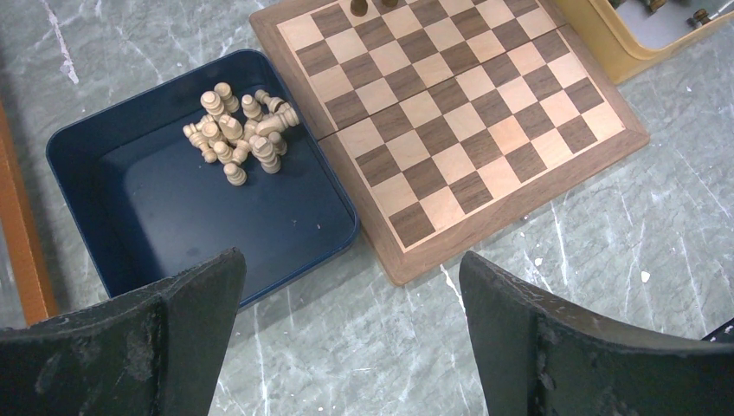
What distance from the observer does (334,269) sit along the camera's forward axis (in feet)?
1.09

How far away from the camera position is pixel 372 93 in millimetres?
344

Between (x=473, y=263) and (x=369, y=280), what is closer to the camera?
(x=473, y=263)

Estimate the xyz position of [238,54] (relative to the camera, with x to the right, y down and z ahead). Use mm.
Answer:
(-106, -130, 309)

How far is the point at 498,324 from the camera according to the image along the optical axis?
0.10 m

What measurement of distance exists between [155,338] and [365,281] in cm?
25.2

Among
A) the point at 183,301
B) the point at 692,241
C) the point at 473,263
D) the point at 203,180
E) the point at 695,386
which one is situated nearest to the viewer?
the point at 695,386

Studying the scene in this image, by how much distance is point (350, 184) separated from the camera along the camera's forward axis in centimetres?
32.4

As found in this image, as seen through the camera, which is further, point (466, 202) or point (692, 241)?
point (692, 241)

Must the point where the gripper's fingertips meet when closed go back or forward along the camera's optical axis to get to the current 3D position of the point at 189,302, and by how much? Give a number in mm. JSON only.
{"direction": "back", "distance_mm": 46}

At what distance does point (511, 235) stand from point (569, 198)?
72 millimetres

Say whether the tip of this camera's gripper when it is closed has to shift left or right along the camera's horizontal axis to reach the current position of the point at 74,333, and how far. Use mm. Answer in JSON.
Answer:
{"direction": "left", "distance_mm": 46}

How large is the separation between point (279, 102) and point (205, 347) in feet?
0.87

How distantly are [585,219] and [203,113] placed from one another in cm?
37.9

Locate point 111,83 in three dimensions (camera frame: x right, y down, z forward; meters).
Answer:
(-0.242, -0.120, 0.352)

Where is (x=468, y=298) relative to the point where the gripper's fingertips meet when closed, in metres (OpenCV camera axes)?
(0.043, 0.014, -0.015)

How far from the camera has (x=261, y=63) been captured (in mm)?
323

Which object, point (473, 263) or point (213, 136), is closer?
point (473, 263)

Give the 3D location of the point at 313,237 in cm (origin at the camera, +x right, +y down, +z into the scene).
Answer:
(-4.6, 2.4, 33.4)

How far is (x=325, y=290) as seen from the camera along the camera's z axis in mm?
328

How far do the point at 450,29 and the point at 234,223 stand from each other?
0.908ft

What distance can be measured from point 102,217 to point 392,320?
0.857 ft

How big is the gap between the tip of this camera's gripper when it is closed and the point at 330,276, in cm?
18.8

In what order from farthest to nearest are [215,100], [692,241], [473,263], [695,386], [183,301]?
1. [692,241]
2. [215,100]
3. [473,263]
4. [183,301]
5. [695,386]

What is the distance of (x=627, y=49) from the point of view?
1.150ft

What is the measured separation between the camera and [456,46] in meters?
0.36

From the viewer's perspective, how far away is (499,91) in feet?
1.16
